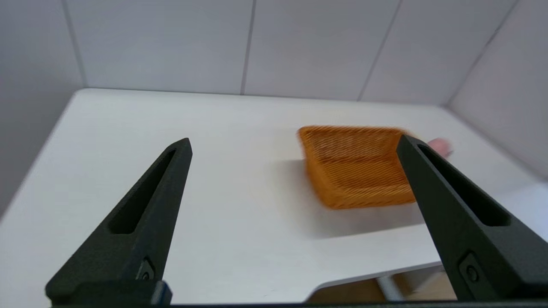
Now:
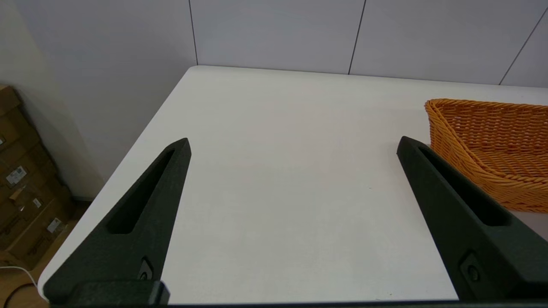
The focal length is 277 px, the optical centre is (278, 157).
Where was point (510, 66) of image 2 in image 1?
[364, 89]
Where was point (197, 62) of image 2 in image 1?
[84, 85]
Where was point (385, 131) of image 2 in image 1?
[270, 151]
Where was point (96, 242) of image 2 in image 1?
on the gripper
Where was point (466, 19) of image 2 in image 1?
[329, 53]
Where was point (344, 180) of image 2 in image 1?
[235, 202]
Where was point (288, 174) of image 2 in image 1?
[186, 202]
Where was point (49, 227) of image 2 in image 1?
out of view
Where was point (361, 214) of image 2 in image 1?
[248, 231]
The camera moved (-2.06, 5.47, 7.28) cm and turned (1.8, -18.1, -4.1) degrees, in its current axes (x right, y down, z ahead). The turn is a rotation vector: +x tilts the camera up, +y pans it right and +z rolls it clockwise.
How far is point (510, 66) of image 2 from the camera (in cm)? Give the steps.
Match in image 1: (364, 89)
Lens distortion: small
Corrected for the turn = (364, 89) rotated by (-1.8, 18.1, 4.1) degrees = (479, 98)
Parallax in y = 98 - 66 = 32 px
Pixels from centre = 98 - 157 = -59 px
Depth = (focal length * move down - pixels from centre * move ahead) / parallax = (277 * 5.47 - (-59) * 7.28) / 32 = (1515.19 - (-429.52)) / 32 = 1944.71 / 32 = 60.8 cm
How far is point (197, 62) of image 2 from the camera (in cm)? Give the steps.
Match in image 1: (84, 85)
Lens distortion: small
Corrected for the turn = (84, 85) rotated by (-1.8, 18.1, 4.1) degrees = (199, 95)
Parallax in y = 95 - 62 = 33 px
Pixels from centre = 95 - 157 = -62 px
Depth = (focal length * move down - pixels from centre * move ahead) / parallax = (277 * 5.47 - (-62) * 7.28) / 33 = (1515.19 - (-451.36)) / 33 = 1966.55 / 33 = 59.6 cm
